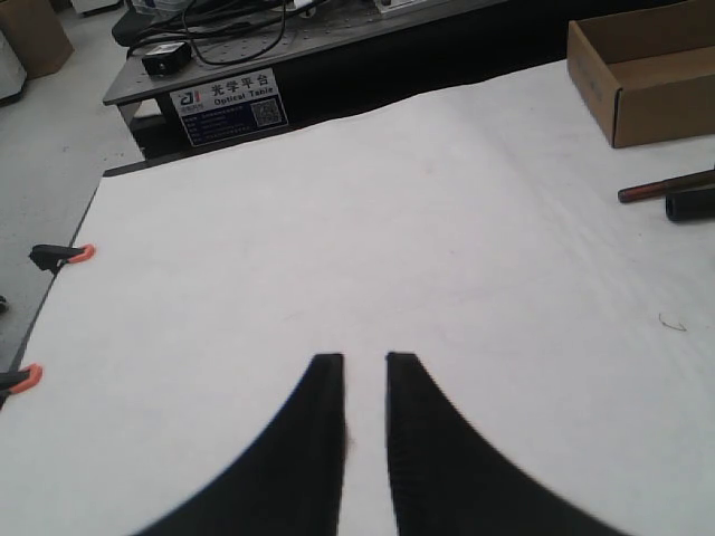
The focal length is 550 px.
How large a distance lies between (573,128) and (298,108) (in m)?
0.314

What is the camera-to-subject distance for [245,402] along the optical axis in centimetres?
31.1

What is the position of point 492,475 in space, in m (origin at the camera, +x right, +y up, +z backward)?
(0.017, -0.030, -0.072)

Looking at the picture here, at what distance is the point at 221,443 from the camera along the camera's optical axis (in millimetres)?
293

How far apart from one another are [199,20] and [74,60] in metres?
2.971

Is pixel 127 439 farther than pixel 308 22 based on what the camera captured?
No

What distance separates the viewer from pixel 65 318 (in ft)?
1.345

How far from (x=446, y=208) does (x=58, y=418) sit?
29.0 centimetres

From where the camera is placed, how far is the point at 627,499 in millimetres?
228

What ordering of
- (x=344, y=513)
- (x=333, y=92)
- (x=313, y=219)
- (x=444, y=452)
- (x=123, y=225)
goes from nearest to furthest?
(x=444, y=452) < (x=344, y=513) < (x=313, y=219) < (x=123, y=225) < (x=333, y=92)

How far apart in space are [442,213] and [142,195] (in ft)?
0.988

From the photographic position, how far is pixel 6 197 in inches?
76.66

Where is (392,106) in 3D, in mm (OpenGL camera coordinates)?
(35, 142, -569)

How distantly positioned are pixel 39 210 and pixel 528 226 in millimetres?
1843

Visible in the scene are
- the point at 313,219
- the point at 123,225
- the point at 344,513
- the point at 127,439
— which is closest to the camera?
the point at 344,513

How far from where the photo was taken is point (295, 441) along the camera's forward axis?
81 mm

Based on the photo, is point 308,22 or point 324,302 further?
point 308,22

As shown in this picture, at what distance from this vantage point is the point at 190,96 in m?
0.628

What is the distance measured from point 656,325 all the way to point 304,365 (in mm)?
192

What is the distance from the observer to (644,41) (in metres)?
0.514

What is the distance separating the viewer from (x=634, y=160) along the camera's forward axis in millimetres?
409

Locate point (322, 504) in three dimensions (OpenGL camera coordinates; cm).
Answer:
(-0.5, -3.4, -7.2)

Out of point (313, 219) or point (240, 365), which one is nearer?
point (240, 365)
